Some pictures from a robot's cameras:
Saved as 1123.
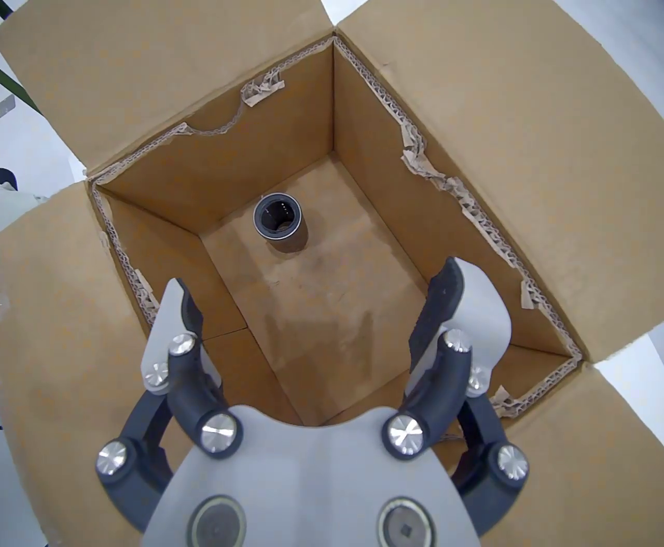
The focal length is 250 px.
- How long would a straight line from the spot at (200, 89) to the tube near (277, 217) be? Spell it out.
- Fourteen centimetres.
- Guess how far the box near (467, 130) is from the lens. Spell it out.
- Sixteen centimetres.
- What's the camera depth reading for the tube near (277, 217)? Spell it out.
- Twenty-nine centimetres.
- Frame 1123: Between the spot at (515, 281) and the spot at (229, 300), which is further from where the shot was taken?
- The spot at (229, 300).
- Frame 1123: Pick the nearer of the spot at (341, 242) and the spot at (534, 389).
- The spot at (534, 389).
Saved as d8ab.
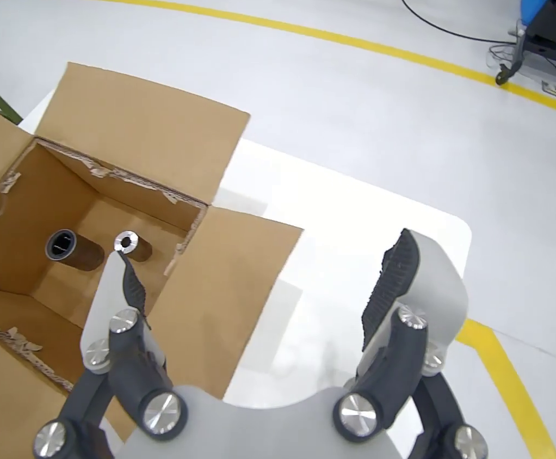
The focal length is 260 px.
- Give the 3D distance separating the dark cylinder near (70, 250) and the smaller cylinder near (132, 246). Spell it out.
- Nine centimetres.
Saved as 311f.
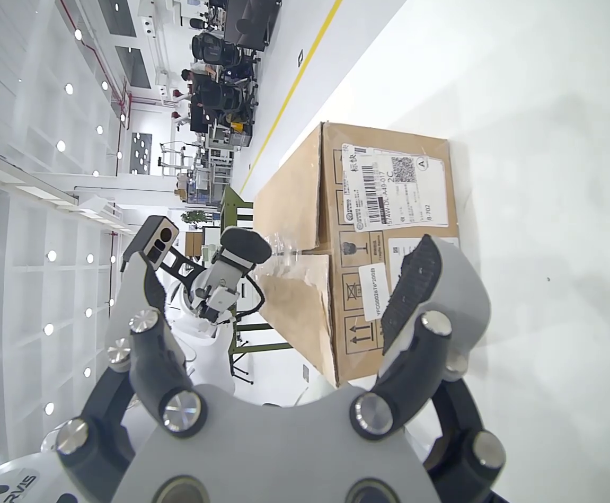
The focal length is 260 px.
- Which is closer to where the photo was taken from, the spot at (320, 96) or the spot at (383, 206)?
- The spot at (383, 206).
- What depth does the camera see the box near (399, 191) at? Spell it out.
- Twenty-five centimetres.
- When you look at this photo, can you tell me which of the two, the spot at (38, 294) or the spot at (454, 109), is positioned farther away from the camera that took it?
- The spot at (38, 294).
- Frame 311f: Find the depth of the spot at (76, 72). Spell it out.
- Three hundred ninety-four centimetres.
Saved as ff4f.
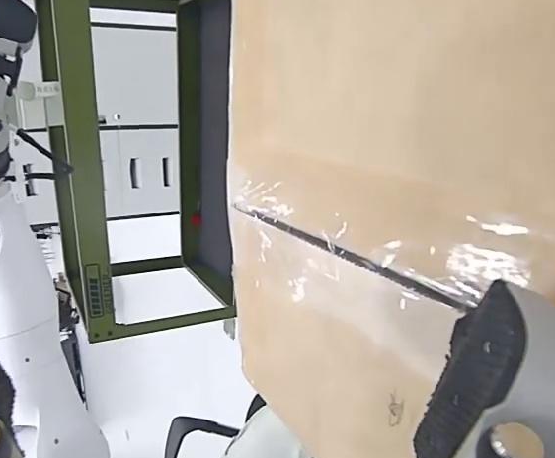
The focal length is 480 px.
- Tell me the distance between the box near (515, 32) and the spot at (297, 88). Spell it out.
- Ten centimetres.
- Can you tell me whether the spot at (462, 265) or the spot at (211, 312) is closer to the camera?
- The spot at (462, 265).
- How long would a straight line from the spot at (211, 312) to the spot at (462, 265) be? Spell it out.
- Eighty-eight centimetres.
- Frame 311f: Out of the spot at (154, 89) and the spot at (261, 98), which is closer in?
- The spot at (261, 98).
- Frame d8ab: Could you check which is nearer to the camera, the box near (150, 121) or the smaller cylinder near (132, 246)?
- The box.
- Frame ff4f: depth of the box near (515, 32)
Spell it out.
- Twelve centimetres.
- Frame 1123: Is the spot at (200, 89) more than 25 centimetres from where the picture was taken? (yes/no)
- No.
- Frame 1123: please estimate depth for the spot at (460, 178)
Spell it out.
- Sixteen centimetres.
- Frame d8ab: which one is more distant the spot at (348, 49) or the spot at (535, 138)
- The spot at (348, 49).
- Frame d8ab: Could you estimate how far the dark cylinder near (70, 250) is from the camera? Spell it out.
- Thirty-seven centimetres.
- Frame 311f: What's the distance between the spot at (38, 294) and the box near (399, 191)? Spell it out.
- Six hundred thirty-three centimetres.
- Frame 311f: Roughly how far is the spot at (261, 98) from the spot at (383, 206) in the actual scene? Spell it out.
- Four hundred seventeen centimetres.
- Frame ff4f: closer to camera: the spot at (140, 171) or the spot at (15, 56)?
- The spot at (15, 56).
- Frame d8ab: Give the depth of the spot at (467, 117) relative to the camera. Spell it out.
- One hundred thirty-two centimetres.
